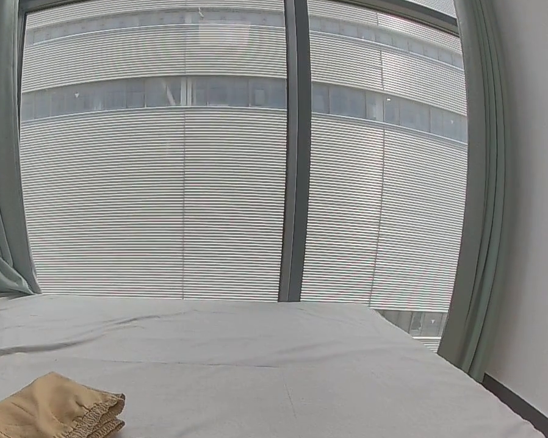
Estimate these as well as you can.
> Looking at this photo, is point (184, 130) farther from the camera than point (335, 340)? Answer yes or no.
yes
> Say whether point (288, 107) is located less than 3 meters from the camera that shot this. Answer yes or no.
yes
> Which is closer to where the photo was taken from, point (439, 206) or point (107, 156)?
point (107, 156)
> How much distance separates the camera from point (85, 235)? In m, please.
1.33
